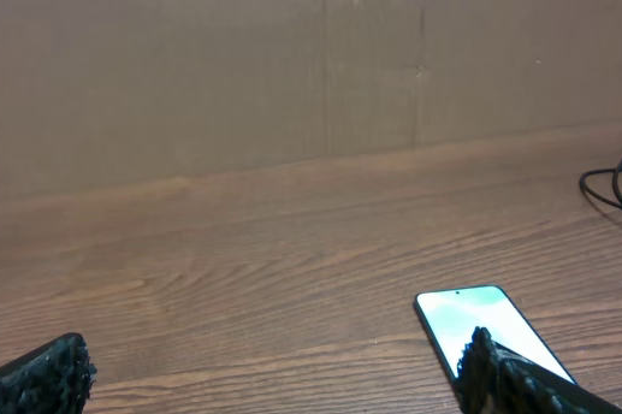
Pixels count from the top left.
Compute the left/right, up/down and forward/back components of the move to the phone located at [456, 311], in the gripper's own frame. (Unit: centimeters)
In the end effector's frame, the offset from the fingertips to the phone located at [456, 311] is 14.1 centimeters to the right, 13.4 centimeters down and 17.9 centimeters forward.
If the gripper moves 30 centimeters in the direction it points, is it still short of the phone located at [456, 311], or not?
Nope
